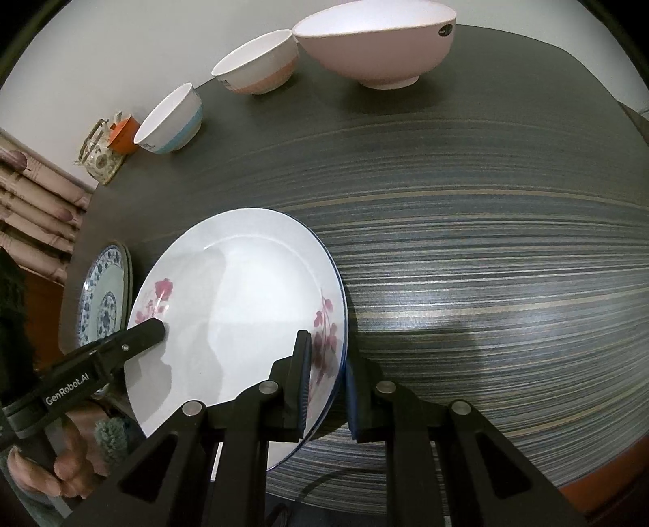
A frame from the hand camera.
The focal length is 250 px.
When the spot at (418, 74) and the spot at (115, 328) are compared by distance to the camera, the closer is the spot at (418, 74).
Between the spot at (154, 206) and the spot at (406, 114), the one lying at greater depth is the spot at (154, 206).
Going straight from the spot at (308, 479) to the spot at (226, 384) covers 0.083 meters.
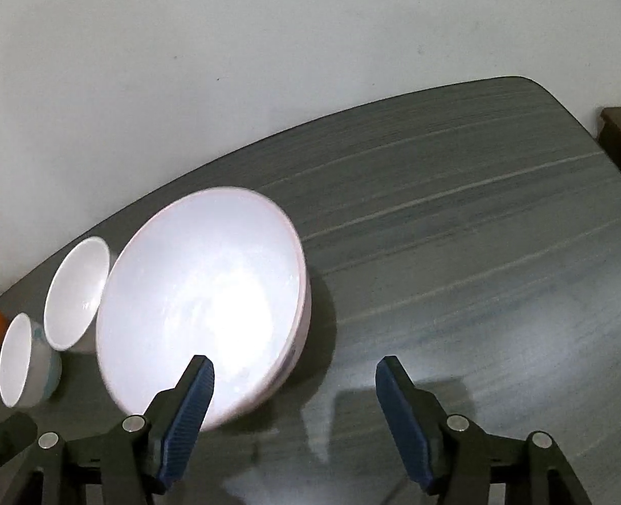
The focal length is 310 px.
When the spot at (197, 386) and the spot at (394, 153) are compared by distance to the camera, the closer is the spot at (197, 386).
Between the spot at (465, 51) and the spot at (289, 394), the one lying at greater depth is the spot at (465, 51).
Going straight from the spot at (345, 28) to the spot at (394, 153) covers 0.136 meters.
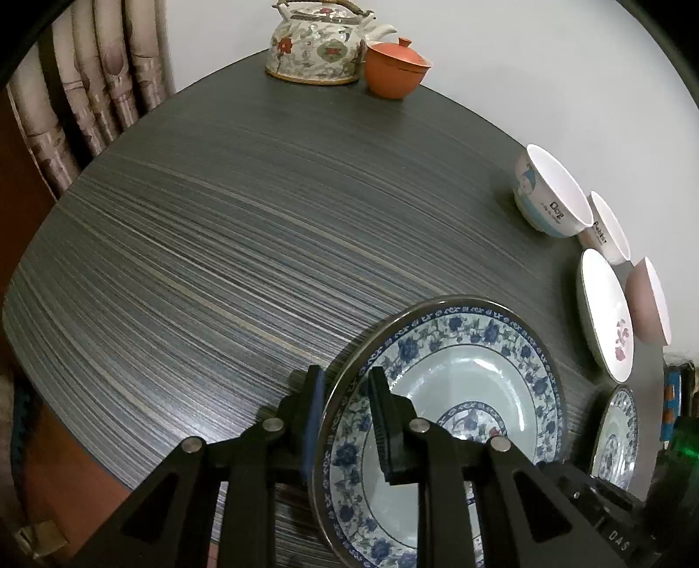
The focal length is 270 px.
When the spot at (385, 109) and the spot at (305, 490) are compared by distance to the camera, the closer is the spot at (305, 490).
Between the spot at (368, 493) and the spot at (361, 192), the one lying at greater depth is the spot at (361, 192).
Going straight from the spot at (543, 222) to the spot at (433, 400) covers 0.217 meters.
